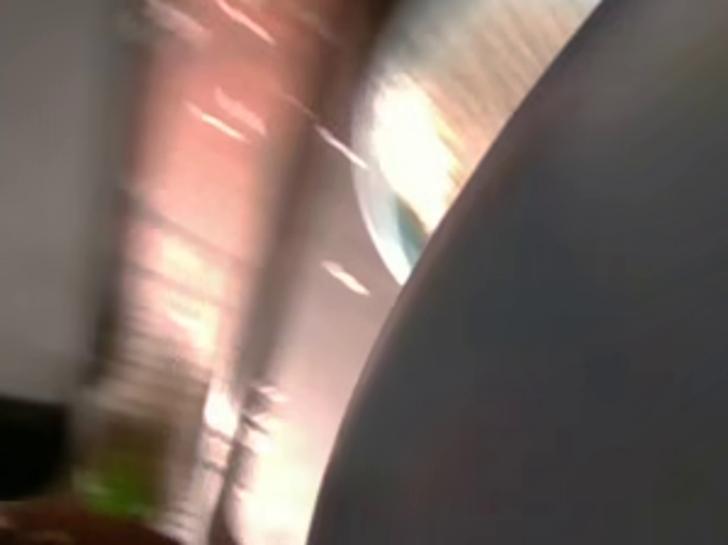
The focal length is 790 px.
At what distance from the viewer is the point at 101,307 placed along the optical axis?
263mm

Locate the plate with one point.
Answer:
[709,366]

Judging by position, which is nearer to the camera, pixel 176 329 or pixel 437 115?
pixel 437 115

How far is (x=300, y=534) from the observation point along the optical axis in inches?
11.68

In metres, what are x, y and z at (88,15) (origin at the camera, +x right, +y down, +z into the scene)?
(-0.082, -0.076, 0.235)

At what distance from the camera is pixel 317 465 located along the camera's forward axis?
0.290 metres

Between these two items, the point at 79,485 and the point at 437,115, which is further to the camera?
the point at 79,485

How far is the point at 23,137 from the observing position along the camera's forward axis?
24.2 cm

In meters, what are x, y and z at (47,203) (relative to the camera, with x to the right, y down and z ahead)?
(-0.101, -0.022, 0.248)

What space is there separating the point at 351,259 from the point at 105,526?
0.450 ft

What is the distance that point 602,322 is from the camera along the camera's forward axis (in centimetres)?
5.7

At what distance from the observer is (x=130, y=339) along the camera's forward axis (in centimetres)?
26.9

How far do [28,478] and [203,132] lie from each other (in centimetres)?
13.9

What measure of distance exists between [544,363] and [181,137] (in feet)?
0.694

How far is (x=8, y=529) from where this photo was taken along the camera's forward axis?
0.925 ft

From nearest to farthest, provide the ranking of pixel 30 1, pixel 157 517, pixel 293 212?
pixel 30 1 < pixel 293 212 < pixel 157 517

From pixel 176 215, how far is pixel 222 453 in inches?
3.52

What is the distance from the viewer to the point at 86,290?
0.259 meters
